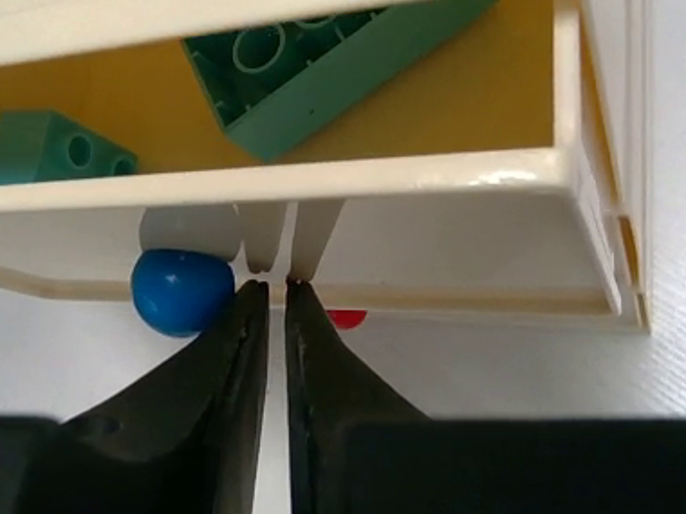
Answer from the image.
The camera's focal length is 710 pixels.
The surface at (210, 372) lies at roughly 9.5 centimeters from the camera.
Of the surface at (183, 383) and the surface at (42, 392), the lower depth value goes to the surface at (183, 383).
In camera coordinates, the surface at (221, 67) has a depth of 16.9 centimeters.
